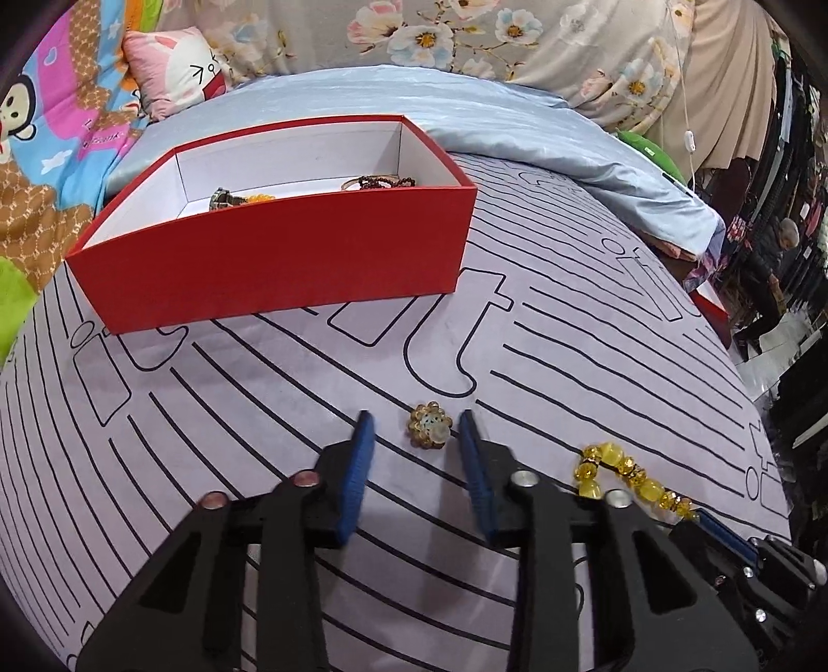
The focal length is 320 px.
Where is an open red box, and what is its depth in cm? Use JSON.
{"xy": [269, 269], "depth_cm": 13.8}
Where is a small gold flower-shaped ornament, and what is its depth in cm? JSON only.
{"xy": [429, 433], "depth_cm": 12.2}
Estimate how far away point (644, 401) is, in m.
0.143
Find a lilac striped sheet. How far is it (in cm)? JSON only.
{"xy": [207, 414], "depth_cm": 11.9}
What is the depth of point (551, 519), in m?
0.059
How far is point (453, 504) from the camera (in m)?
0.109
